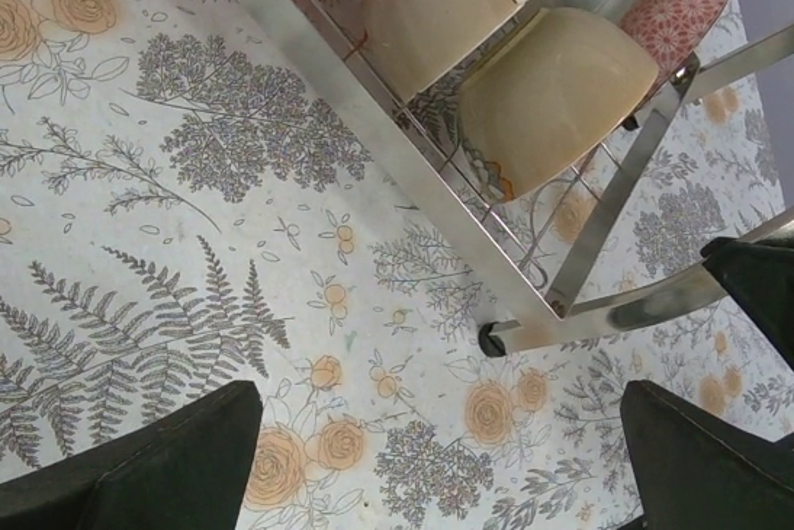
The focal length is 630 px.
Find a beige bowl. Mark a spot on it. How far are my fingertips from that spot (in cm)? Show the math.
Where the fingertips would meet: pixel (443, 386), depth ≈ 14.9 cm
Beige bowl: pixel (550, 93), depth ≈ 30.0 cm
Forward = object depth - fingertip depth = 30.0 - 14.9 = 15.1 cm
Right of the fingertips ≈ 4.9 cm
Down from the fingertips ≈ -12.2 cm
Straight-line distance = √(forward² + right² + down²) = √(15.1² + 4.9² + (-12.2)²) = 20.0 cm
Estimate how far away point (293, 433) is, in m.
0.322
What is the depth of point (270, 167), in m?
0.338
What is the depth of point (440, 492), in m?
0.370
